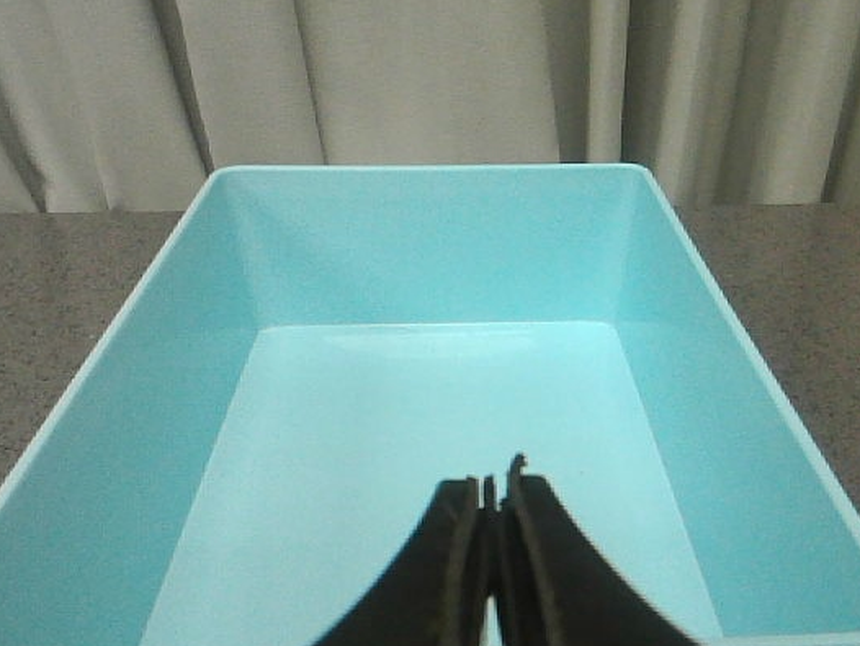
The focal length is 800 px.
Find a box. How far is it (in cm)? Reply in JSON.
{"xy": [342, 339], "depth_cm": 48.1}
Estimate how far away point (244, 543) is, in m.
0.345
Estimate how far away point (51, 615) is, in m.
0.246
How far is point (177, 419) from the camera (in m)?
0.356
